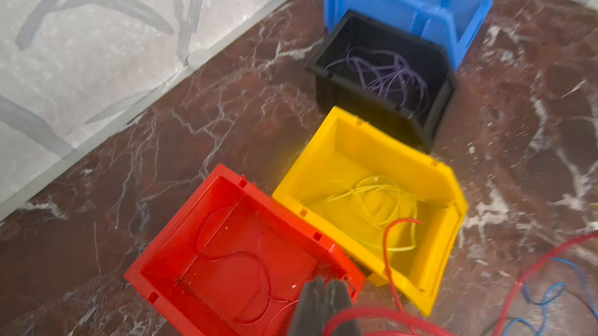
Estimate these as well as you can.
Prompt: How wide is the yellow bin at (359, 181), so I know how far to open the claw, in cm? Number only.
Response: 12.2

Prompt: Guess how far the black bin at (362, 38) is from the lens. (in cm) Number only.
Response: 42.5

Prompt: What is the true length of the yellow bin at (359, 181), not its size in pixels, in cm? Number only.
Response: 18.4

